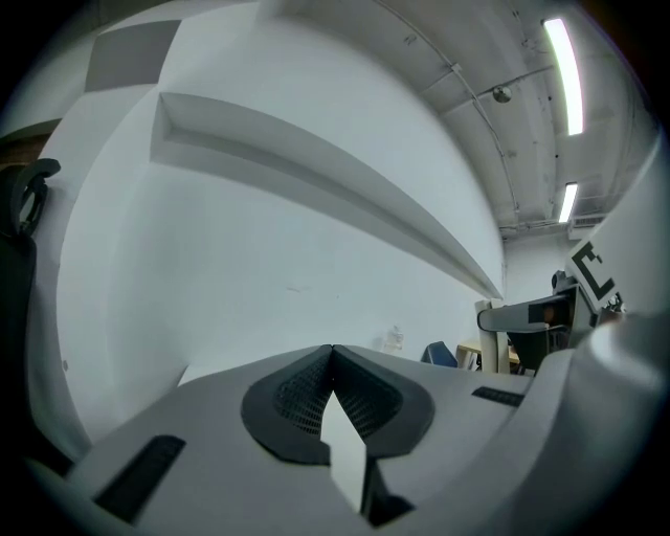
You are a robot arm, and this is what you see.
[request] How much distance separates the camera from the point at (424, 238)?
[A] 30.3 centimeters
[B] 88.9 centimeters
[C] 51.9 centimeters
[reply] [B] 88.9 centimeters
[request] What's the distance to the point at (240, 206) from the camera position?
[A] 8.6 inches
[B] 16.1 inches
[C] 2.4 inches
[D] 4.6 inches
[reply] [B] 16.1 inches
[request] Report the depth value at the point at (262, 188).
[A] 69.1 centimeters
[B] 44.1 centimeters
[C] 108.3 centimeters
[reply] [B] 44.1 centimeters
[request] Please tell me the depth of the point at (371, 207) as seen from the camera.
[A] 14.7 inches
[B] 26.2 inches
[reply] [B] 26.2 inches
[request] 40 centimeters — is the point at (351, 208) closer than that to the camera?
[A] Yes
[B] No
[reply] [B] No
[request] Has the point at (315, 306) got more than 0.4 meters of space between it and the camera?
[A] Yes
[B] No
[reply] [A] Yes
